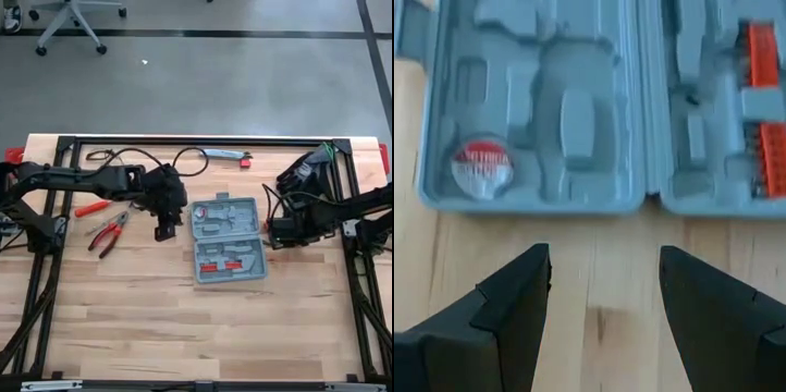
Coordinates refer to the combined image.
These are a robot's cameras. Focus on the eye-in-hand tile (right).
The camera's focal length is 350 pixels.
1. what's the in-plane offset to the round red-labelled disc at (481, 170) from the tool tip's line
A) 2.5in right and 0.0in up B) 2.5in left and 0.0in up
B)
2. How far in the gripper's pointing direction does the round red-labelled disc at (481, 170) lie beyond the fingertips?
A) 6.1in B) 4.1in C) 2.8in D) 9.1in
B)
